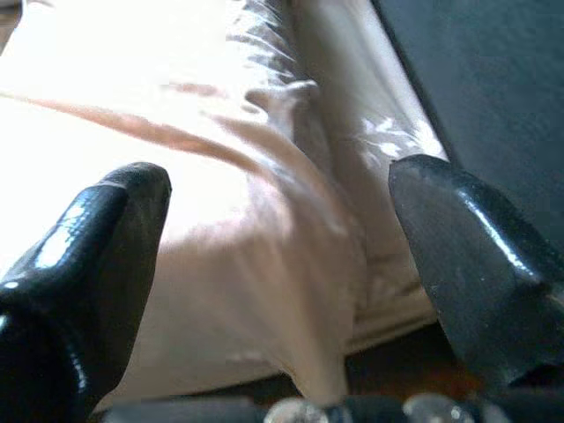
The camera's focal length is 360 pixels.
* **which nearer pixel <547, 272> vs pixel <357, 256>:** Pixel <547, 272>.
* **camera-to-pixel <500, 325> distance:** 6.1 centimetres.
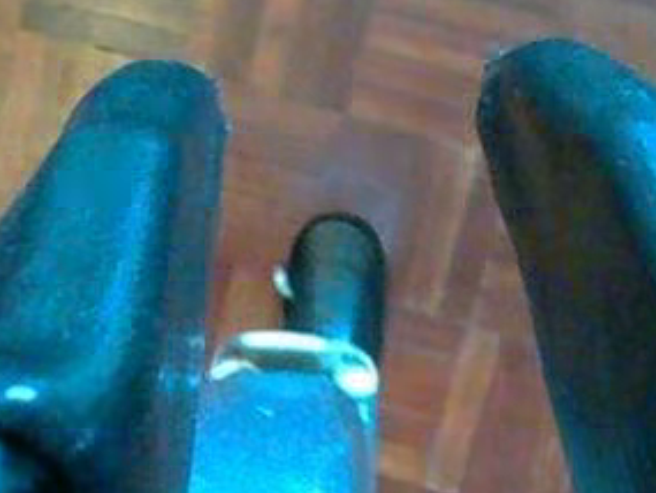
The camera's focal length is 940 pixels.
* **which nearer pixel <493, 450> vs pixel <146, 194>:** Pixel <146, 194>.
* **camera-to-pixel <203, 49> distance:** 68.4 centimetres.
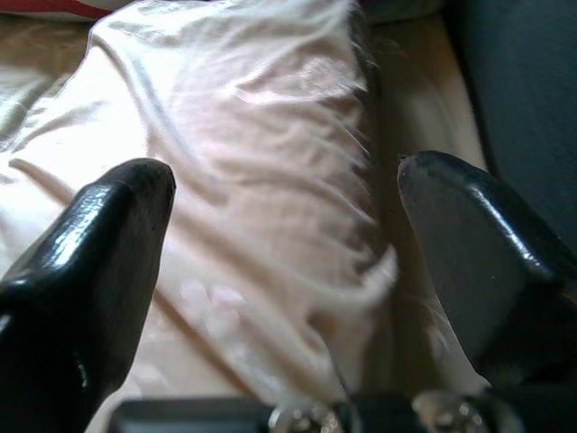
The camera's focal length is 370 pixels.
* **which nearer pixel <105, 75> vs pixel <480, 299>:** Pixel <480, 299>.
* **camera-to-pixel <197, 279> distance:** 22.7 centimetres.
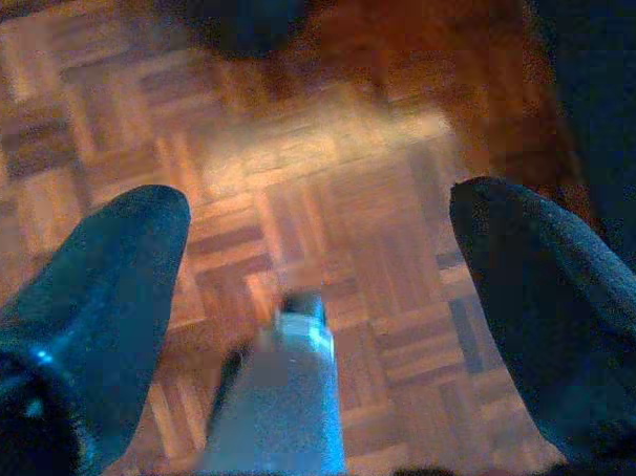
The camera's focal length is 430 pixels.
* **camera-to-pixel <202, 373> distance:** 65.4 centimetres.
